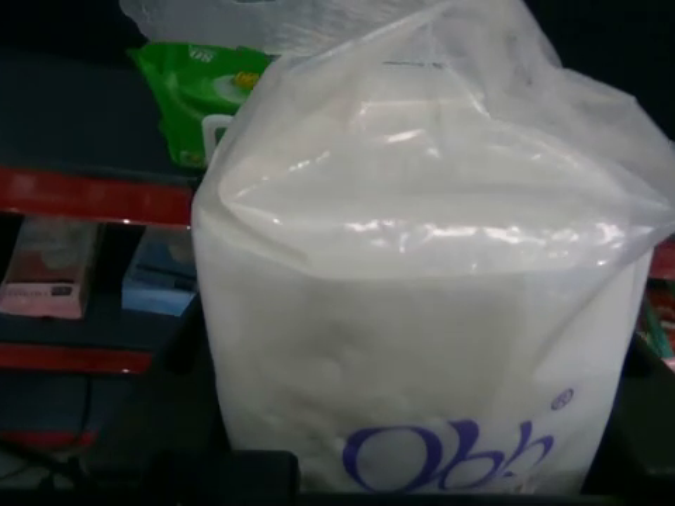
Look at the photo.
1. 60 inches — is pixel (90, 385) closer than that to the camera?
yes
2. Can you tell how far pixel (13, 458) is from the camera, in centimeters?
approx. 104.5 centimeters
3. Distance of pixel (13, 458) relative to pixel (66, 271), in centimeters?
approx. 59.6 centimeters
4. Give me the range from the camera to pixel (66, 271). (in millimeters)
approx. 745 millimeters
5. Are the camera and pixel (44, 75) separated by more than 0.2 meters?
yes
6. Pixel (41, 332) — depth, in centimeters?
approx. 72.3 centimeters
